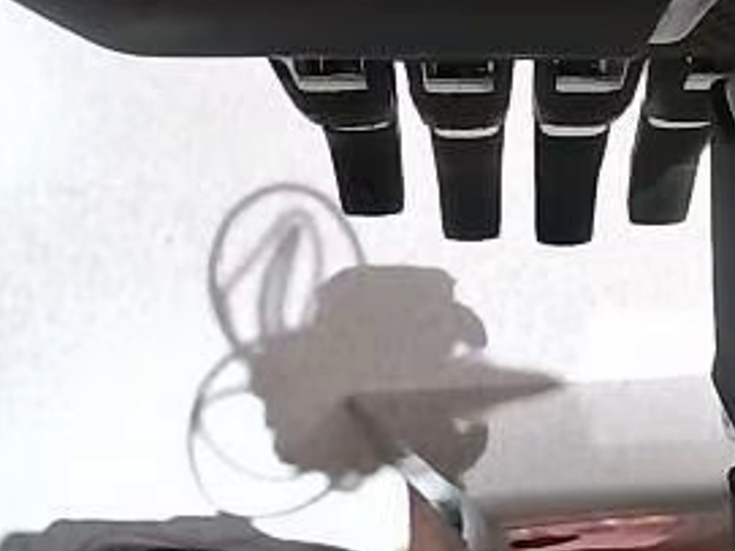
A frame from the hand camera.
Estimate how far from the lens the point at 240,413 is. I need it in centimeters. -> 50.8 cm
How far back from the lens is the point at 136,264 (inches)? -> 20.6 in
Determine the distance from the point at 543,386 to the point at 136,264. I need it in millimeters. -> 245 mm
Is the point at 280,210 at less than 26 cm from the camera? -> no
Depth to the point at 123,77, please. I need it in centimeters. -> 54.9 cm
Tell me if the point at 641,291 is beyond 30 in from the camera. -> no
